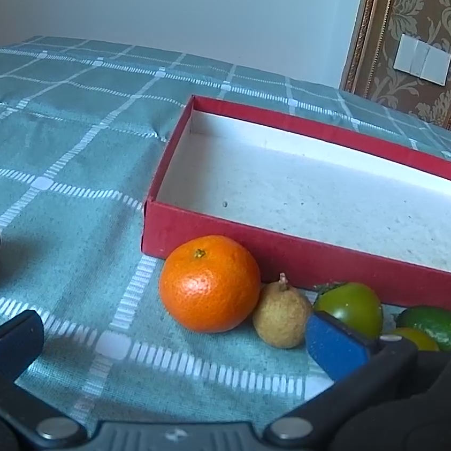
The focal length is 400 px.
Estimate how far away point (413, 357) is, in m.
0.081
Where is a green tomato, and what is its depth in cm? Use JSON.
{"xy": [352, 302], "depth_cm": 15.5}
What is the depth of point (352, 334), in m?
0.106
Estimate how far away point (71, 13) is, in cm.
75.5
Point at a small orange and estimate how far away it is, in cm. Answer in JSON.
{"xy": [209, 287], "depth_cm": 15.0}
